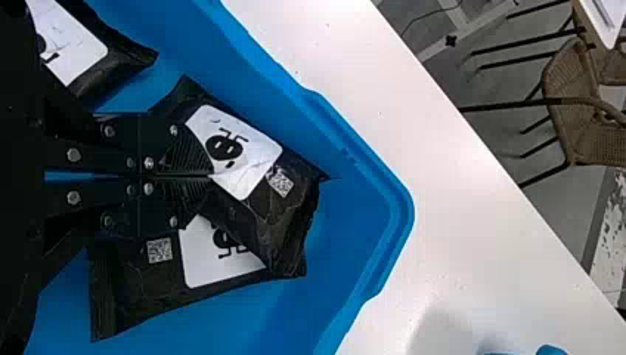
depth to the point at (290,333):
22.1 centimeters
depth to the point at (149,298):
19.6 centimeters
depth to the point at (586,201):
209.6 centimeters
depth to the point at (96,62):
19.1 centimeters
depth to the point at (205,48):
20.9 centimeters
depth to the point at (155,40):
22.5 centimeters
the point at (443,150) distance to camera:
37.4 centimeters
